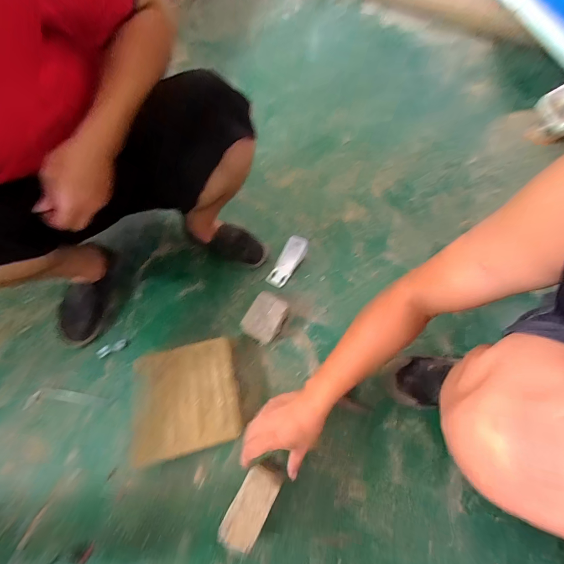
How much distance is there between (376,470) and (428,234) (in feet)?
2.077

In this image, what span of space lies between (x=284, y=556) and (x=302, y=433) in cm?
24.4

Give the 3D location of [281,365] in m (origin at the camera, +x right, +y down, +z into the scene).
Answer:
(-0.002, 0.187, 0.594)

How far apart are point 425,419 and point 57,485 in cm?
71.4

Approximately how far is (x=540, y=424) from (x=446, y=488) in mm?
453

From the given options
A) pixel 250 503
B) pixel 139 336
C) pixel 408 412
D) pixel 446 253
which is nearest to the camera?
pixel 446 253

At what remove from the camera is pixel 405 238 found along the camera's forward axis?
30.60 inches

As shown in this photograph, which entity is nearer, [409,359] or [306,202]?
[409,359]

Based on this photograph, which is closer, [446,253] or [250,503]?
[446,253]

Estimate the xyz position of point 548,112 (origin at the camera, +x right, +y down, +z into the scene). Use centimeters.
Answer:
(96.8, -61.7, 96.0)

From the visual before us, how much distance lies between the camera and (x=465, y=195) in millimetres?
879

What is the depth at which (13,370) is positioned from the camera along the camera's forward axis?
0.596m

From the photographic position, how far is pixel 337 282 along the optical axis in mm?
719

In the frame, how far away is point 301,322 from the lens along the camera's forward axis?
2.155ft

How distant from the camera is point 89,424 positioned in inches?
21.14

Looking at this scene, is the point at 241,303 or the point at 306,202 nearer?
the point at 241,303

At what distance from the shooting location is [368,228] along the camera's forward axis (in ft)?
2.601

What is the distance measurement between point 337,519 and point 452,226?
0.807 m

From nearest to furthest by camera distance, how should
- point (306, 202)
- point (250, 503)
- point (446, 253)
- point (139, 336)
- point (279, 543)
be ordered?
point (446, 253)
point (250, 503)
point (279, 543)
point (139, 336)
point (306, 202)

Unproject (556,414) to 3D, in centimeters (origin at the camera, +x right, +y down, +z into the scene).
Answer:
(18.0, 8.6, 17.3)

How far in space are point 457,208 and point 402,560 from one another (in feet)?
2.947

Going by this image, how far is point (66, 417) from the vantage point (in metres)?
0.545

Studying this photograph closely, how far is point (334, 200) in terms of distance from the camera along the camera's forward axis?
85.6cm
